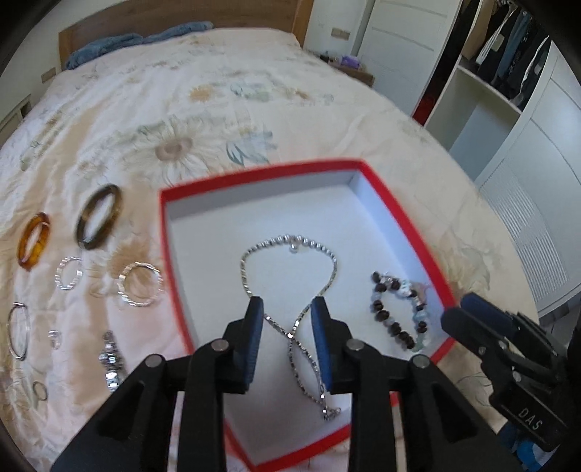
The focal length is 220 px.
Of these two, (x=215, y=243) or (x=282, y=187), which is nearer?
(x=215, y=243)

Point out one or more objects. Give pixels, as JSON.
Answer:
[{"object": "amber bangle", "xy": [35, 241]}, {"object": "dark beaded bracelet", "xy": [396, 329]}, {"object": "red-rimmed white box", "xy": [171, 232]}, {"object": "wardrobe", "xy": [508, 109]}, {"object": "thin hoop", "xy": [17, 336]}, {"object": "silver chain necklace", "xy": [335, 267]}]

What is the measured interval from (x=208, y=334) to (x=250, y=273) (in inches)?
2.29

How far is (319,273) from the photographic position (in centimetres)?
18.8

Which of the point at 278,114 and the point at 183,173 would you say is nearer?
the point at 183,173

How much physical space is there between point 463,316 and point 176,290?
7.12 inches

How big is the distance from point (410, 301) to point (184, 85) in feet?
1.867

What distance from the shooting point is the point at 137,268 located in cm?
16.0

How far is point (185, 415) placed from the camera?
0.141ft

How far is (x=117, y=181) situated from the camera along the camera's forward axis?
192 mm

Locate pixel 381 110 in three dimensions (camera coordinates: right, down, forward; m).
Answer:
(0.222, -0.318, 0.425)

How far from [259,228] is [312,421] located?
6.56 inches

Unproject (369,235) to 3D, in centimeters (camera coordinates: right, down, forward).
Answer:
(8.5, -1.0, 22.1)

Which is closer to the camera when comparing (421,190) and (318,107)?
(421,190)

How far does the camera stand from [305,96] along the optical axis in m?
0.388

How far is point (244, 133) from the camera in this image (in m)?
0.269

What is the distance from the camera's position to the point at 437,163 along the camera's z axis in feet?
1.056

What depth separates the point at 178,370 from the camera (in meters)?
0.067
